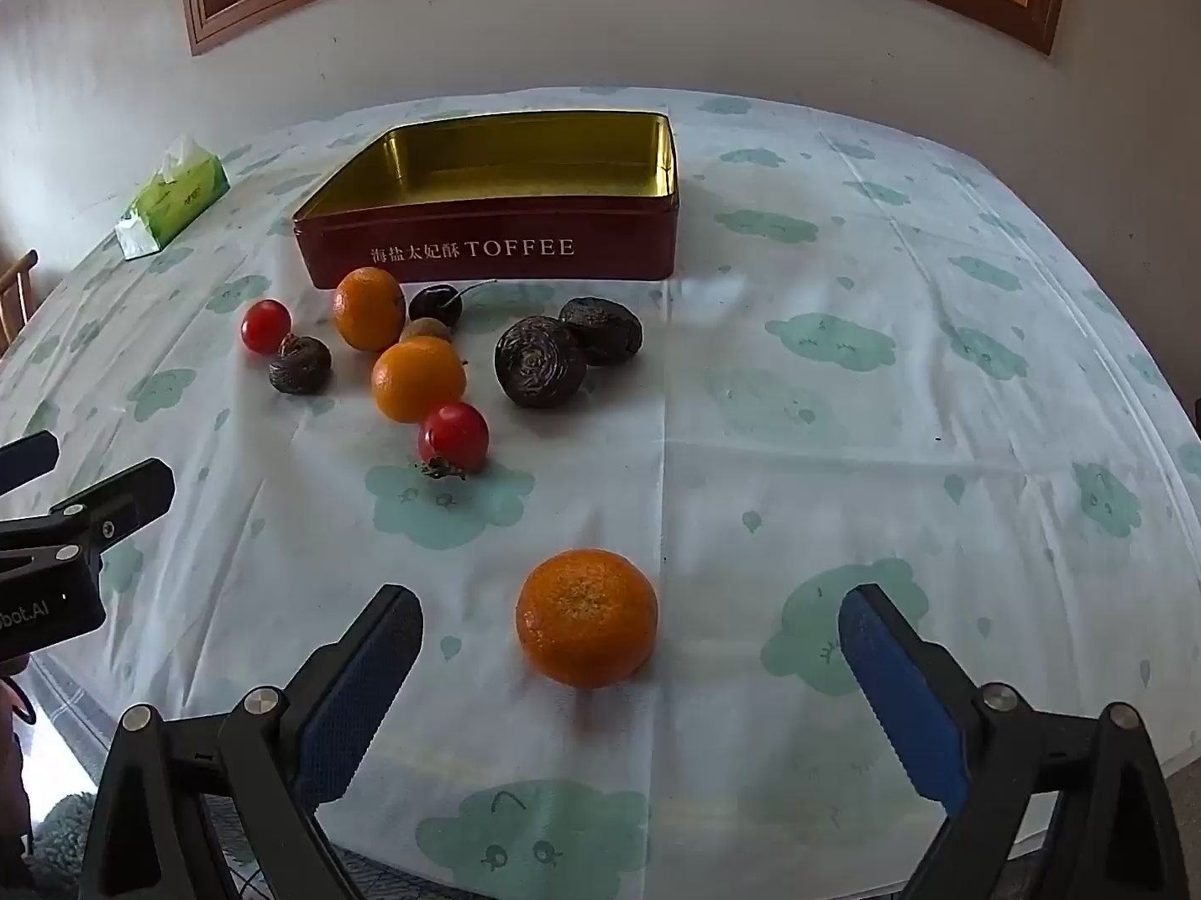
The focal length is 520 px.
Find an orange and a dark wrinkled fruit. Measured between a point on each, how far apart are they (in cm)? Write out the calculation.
Orange: at (585, 616), depth ≈ 13.3 cm
Dark wrinkled fruit: at (539, 359), depth ≈ 20.1 cm
Offset across the image ≈ 8.3 cm
Depth offset = 20.1 − 13.3 = 6.8 cm
Total distance = √(offset across the image² + depth offset²) = √(8.3² + 6.8²) = 10.7 cm
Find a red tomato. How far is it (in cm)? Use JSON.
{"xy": [264, 328], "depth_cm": 22.8}
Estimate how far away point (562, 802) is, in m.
0.12
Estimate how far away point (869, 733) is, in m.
0.14
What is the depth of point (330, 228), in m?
0.24
